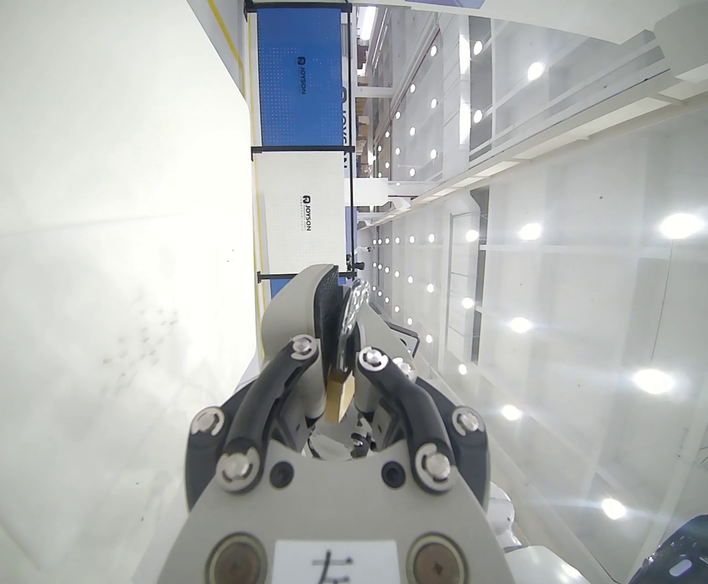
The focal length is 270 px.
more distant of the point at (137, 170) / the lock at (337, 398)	the point at (137, 170)
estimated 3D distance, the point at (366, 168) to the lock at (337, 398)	8.35 m
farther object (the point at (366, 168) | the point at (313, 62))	the point at (366, 168)
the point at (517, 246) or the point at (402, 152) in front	the point at (517, 246)
